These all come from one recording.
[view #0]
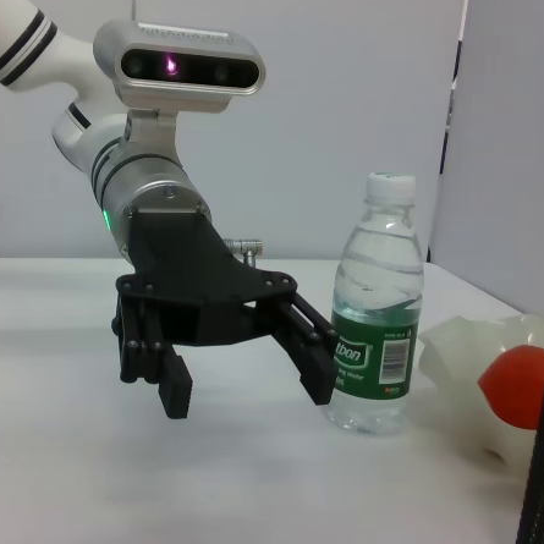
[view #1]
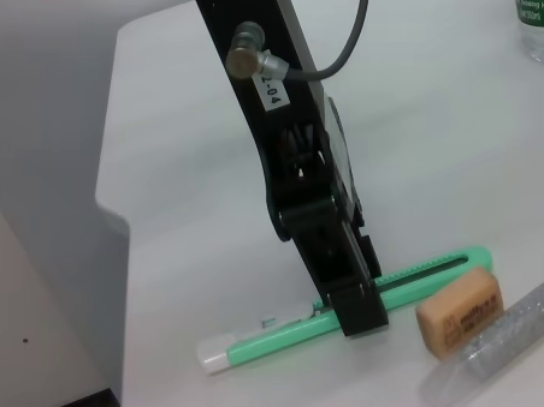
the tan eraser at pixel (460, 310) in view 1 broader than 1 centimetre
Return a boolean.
True
